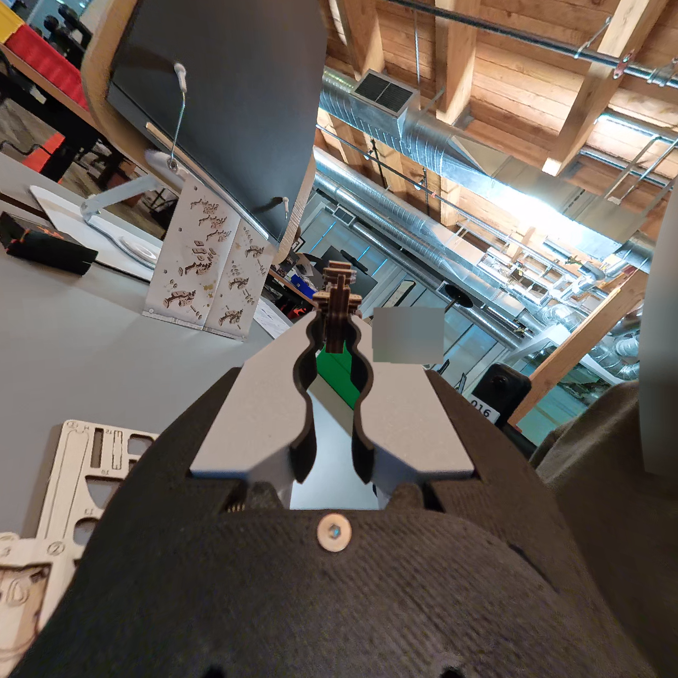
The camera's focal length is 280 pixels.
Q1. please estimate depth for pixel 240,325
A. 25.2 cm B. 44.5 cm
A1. B

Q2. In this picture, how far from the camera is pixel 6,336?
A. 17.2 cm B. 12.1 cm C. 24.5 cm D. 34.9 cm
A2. A

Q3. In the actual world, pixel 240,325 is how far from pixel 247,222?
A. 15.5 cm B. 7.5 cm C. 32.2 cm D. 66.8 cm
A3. A

